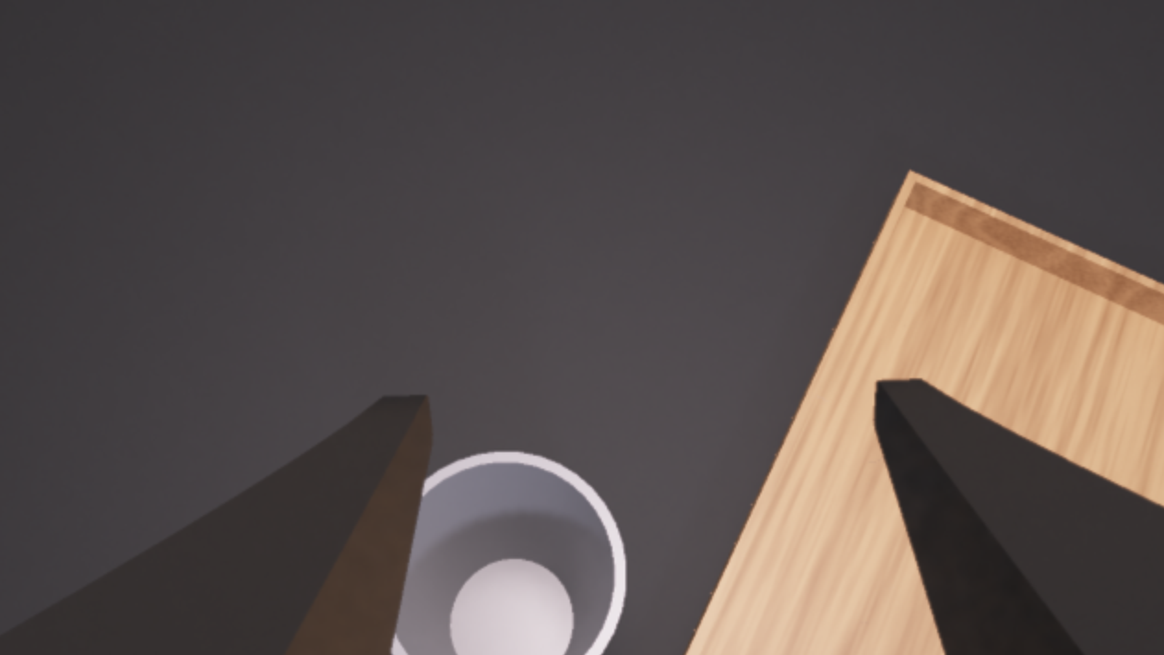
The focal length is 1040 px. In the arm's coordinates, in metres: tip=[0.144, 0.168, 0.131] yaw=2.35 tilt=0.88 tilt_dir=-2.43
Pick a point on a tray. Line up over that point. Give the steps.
Tray: pixel (1026, 364)
Spot straight below the gripper: (601, 608)
Offset right in the picture ~ 0.180 m
Offset up in the picture ~ 0.104 m
Picture right, in the arm's axes = (cos(yaw), sin(yaw)) = (cos(2.35), sin(2.35)) = (-0.703, 0.711)
Picture up, in the arm's axes = (-sin(yaw), cos(yaw)) = (-0.711, -0.703)
Move = offset right * picture right + offset up * picture up = 0.180 * (-0.703, 0.711) + 0.104 * (-0.711, -0.703) = (-0.200, 0.055) m
Goal = tip + move = (0.144, 0.168) + (-0.200, 0.055) = (-0.056, 0.223) m
Length of the move = sqrt((-0.200)**2 + 0.055**2) = 0.207 m
Lined up already (within 0.02 m)? 0.207 >= 0.02, so no
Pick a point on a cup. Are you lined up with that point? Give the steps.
Cup: pixel (508, 582)
Spot straight below the gripper: (601, 608)
Offset right in the picture ~ -0.031 m
Offset up in the picture ~ 0.020 m
Picture right, in the arm's axes = (cos(yaw), sin(yaw)) = (cos(2.35), sin(2.35)) = (-0.703, 0.711)
Picture up, in the arm's axes = (-sin(yaw), cos(yaw)) = (-0.711, -0.703)
Move = offset right * picture right + offset up * picture up = -0.031 * (-0.703, 0.711) + 0.020 * (-0.711, -0.703) = (0.008, -0.036) m
Goal = tip + move = (0.144, 0.168) + (0.008, -0.036) = (0.152, 0.132) m
Length of the move = sqrt(0.008**2 + (-0.036)**2) = 0.037 m
Lined up (within 0.02 m)? 0.037 >= 0.02, so no
